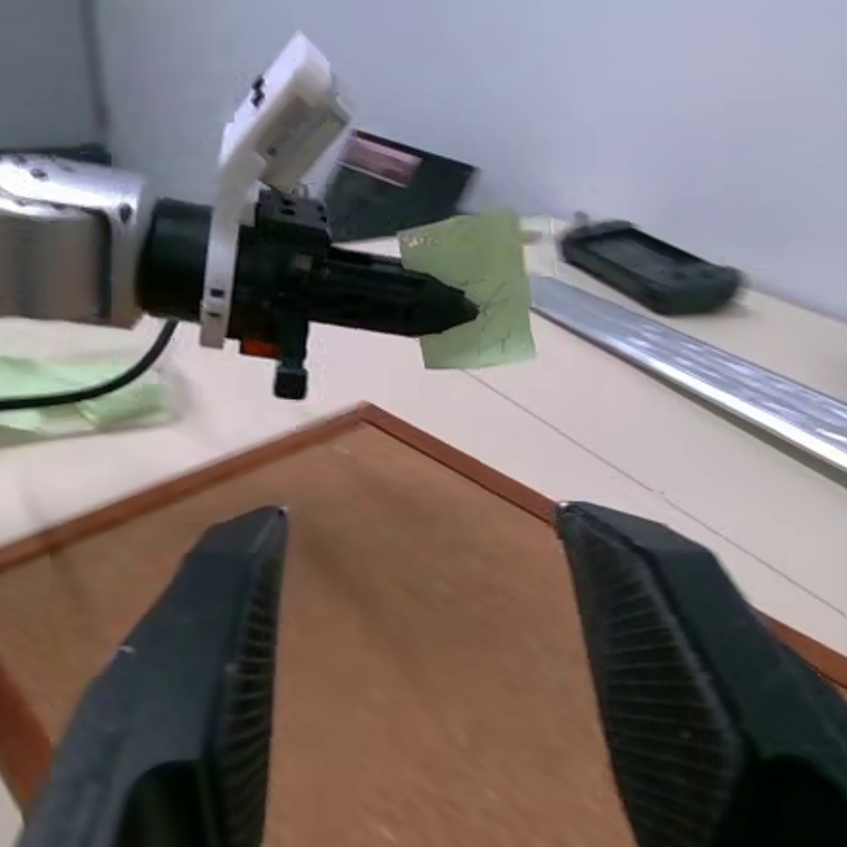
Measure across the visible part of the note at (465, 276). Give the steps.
Real span ≈ 6.8 cm
Edge pixels: (459, 215), (476, 368)
Span in the image = √((476 − 459)² + (368 − 215)²) = 154 px
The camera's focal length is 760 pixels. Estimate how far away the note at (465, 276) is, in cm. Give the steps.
Distance from the camera = focal length × real span ÷ span in the image = 760 × 6.8 ÷ 154 = 33.6 cm
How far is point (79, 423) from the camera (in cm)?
49.8
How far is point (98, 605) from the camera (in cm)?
33.7
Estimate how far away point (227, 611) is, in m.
0.071
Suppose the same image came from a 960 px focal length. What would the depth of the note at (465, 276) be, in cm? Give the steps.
Distance from the camera = focal length × real span ÷ span in the image = 960 × 6.8 ÷ 154 = 42.4 cm
